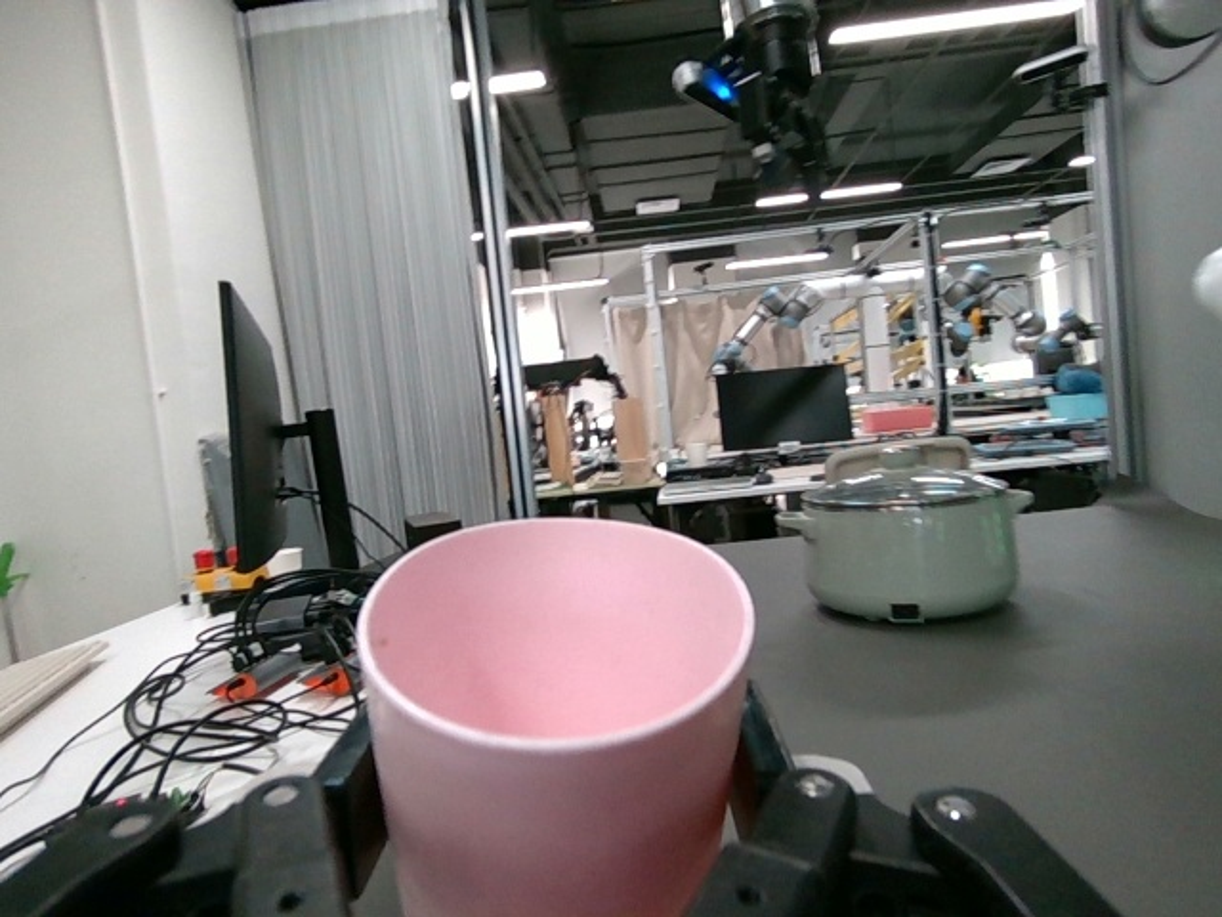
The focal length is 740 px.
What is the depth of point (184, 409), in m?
2.17
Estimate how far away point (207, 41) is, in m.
2.43
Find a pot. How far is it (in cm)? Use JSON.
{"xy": [905, 547], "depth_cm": 80.6}
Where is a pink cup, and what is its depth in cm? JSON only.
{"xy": [554, 707], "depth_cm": 15.9}
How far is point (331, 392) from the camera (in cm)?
269.1
